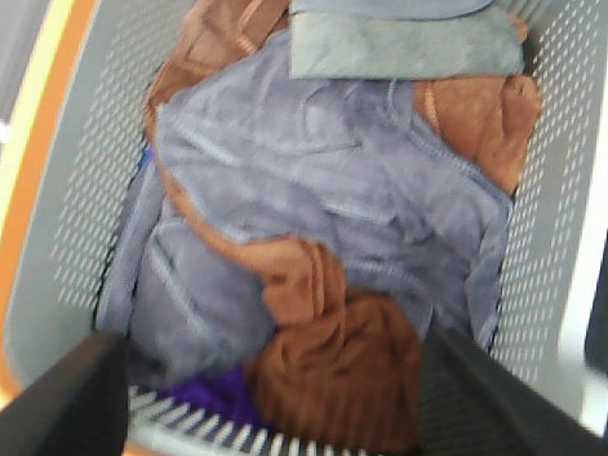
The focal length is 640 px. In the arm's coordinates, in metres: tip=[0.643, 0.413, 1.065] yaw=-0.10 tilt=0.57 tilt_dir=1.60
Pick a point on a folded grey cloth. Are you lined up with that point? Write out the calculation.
Folded grey cloth: pixel (404, 4)
Where the gripper would land: (296, 351)
Gap right in the picture ≈ 0.072 m
Gap up in the picture ≈ 0.233 m
Picture right, in the arm's axes = (cos(yaw), sin(yaw)) = (cos(-0.10), sin(-0.10)) = (0.995, -0.100)
Picture up, in the arm's axes = (-sin(yaw), cos(yaw)) = (0.100, 0.995)
Move = gap right × picture right + gap up × picture up = 0.072 × (0.995, -0.100) + 0.233 × (0.100, 0.995) = (0.095, 0.225) m
New position = tip + move = (0.643, 0.413) + (0.095, 0.225) = (0.738, 0.638) m
Length of the move = √(0.095² + 0.225²) = 0.244 m
Lined up (within 0.02 m)? 0.244 ≥ 0.02, so no
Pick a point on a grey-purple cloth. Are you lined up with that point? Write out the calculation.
Grey-purple cloth: pixel (314, 185)
Where the gripper would land: (296, 351)
Gap right in the picture ≈ 0.011 m
Gap up in the picture ≈ 0.107 m
Picture right, in the arm's axes = (cos(yaw), sin(yaw)) = (cos(-0.10), sin(-0.10)) = (0.995, -0.100)
Picture up, in the arm's axes = (-sin(yaw), cos(yaw)) = (0.100, 0.995)
Move = gap right × picture right + gap up × picture up = 0.011 × (0.995, -0.100) + 0.107 × (0.100, 0.995) = (0.022, 0.105) m
New position = tip + move = (0.643, 0.413) + (0.022, 0.105) = (0.665, 0.518) m
Length of the move = √(0.022² + 0.105²) = 0.107 m
Lined up (within 0.02 m)? 0.107 ≥ 0.02, so no
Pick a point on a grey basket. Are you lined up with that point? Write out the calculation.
Grey basket: pixel (598, 185)
Where the gripper would land: (296, 351)
Gap right in the picture ≈ 0.139 m
Gap up in the picture ≈ 0.079 m
Picture right, in the arm's axes = (cos(yaw), sin(yaw)) = (cos(-0.10), sin(-0.10)) = (0.995, -0.100)
Picture up, in the arm's axes = (-sin(yaw), cos(yaw)) = (0.100, 0.995)
Move = gap right × picture right + gap up × picture up = 0.139 × (0.995, -0.100) + 0.079 × (0.100, 0.995) = (0.146, 0.065) m
New position = tip + move = (0.643, 0.413) + (0.146, 0.065) = (0.789, 0.478) m
Length of the move = √(0.146² + 0.065²) = 0.160 m
Lined up (within 0.02 m)? 0.160 ≥ 0.02, so no
